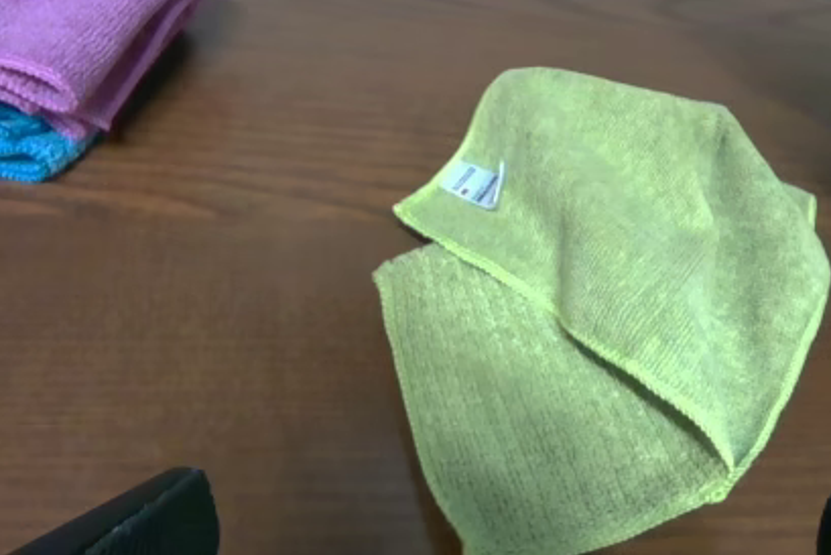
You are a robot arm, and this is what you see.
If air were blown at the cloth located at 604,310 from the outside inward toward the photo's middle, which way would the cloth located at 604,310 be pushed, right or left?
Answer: left
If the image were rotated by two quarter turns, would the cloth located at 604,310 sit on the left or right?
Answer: left
